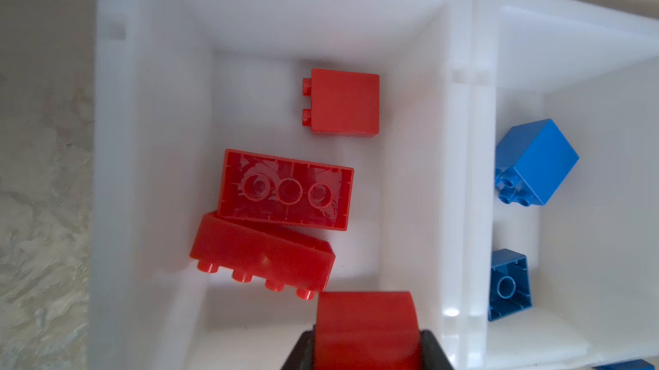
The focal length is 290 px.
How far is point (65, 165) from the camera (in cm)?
14.7
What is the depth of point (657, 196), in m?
0.142
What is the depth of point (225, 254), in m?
0.132
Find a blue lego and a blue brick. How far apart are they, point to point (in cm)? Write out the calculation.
Blue lego: at (536, 158), depth ≈ 17.0 cm
Blue brick: at (510, 298), depth ≈ 18.8 cm
Gap across the image ≈ 8.5 cm
Depth gap = 18.8 - 17.0 = 1.8 cm
Distance = √(gap across the image² + depth gap²) = √(8.5² + 1.8²) = 8.7 cm
